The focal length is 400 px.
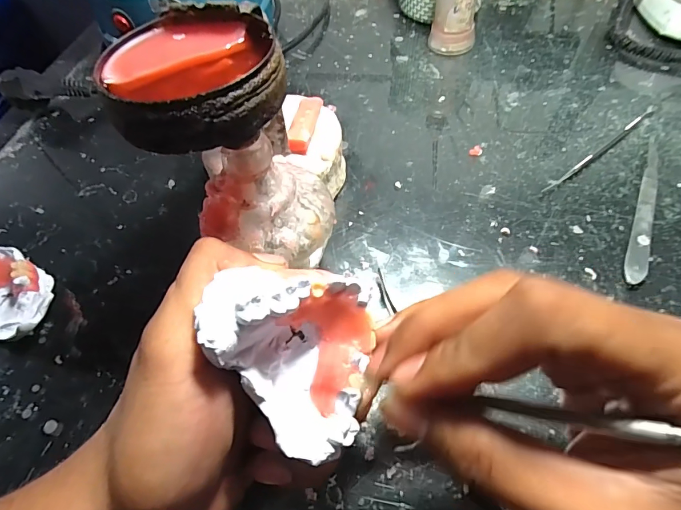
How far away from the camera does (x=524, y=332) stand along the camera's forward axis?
0.098 metres

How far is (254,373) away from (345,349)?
35 millimetres

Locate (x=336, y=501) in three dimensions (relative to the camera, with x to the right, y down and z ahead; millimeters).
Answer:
(-2, 116, 189)

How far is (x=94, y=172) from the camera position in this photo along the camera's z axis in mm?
326

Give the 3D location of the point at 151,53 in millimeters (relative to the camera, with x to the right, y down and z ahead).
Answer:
(-82, -88, 174)

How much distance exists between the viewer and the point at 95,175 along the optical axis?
324 millimetres

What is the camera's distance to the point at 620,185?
11.31 inches

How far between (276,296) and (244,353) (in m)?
0.025

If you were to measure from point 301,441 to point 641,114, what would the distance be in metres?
0.367

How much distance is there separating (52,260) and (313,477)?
23.8 centimetres

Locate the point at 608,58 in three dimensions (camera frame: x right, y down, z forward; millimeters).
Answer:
(250, -184, 375)

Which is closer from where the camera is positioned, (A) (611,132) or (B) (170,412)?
(B) (170,412)

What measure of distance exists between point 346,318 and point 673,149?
0.310 meters

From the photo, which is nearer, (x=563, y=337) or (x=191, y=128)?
(x=563, y=337)

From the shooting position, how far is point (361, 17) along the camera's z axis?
1.435 feet

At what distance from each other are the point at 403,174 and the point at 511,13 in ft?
0.865

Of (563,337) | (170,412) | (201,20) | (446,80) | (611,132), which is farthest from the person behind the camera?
(446,80)

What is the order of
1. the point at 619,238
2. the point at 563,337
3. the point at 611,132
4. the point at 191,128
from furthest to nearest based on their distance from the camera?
1. the point at 611,132
2. the point at 619,238
3. the point at 191,128
4. the point at 563,337

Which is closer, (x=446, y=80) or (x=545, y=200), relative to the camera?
(x=545, y=200)

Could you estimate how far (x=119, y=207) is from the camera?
0.302m

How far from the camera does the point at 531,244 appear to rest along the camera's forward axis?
26.4cm

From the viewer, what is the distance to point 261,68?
0.494 feet

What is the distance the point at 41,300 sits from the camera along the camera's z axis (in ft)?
0.800
